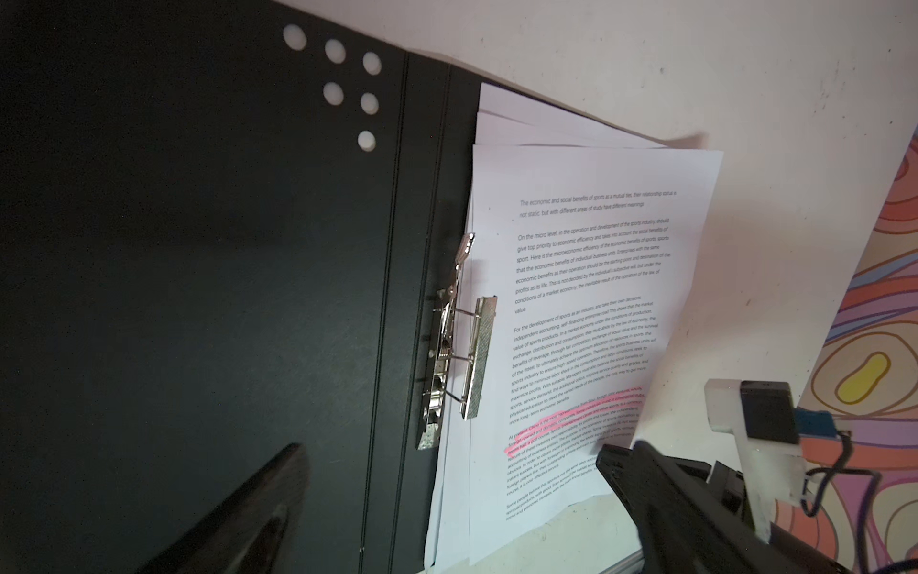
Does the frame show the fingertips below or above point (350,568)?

The fingertips appear above point (350,568) in the frame.

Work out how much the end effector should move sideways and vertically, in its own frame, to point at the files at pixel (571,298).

The sideways and vertical offset from the gripper's axis to the files at pixel (571,298) is 3.2 inches right and 1.0 inches down.

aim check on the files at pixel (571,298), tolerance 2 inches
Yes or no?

no

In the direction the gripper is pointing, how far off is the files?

Projected onto the approach axis, the distance from the fingertips to the files comes to 5.5 inches.

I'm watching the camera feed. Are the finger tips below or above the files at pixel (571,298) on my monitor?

In the photo, the finger tips are below the files at pixel (571,298).

